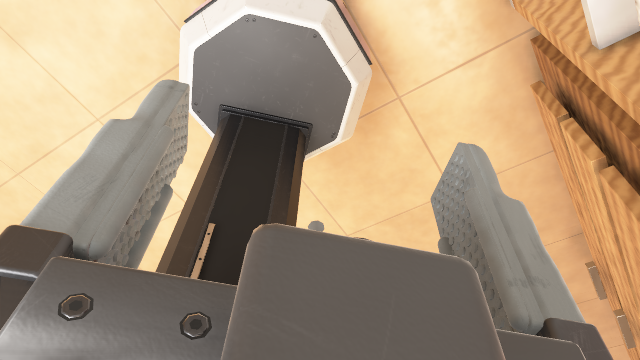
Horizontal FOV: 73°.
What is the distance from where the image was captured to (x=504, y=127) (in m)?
1.42

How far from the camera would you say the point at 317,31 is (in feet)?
3.27

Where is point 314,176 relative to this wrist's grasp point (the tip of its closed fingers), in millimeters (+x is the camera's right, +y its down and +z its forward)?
(-20, 0, 1412)

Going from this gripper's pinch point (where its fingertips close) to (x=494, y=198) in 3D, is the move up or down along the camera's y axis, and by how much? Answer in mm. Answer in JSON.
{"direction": "down", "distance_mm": 18}

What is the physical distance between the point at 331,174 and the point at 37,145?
105.0cm

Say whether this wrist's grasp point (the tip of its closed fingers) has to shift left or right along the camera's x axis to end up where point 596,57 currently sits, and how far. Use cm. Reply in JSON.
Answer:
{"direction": "right", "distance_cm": 49.5}

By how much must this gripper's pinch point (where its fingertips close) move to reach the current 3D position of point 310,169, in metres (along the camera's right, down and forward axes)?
(-0.034, -0.025, 1.393)

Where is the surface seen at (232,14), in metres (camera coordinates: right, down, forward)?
(-0.200, -0.379, 0.986)

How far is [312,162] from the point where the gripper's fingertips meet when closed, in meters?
1.38

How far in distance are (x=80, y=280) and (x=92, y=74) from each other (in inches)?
58.86

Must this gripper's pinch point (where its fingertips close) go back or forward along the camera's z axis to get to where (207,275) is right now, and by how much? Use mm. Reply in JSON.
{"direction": "forward", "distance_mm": 555}

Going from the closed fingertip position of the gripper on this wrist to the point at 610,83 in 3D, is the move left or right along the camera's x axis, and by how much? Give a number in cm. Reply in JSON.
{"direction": "right", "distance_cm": 47.8}

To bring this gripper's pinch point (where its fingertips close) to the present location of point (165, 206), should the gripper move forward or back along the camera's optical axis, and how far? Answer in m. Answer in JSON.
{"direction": "back", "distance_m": 0.026}

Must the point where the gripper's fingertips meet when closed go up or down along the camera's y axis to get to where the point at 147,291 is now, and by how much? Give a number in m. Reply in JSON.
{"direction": "down", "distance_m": 0.030}

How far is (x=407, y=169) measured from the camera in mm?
1535

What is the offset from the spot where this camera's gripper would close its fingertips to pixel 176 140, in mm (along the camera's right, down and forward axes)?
(-46, 0, -19)

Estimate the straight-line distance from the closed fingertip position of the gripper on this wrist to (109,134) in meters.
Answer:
0.07

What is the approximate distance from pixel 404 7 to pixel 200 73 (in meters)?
0.59

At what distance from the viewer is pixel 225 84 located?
1087 millimetres

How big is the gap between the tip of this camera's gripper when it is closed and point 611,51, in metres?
0.82
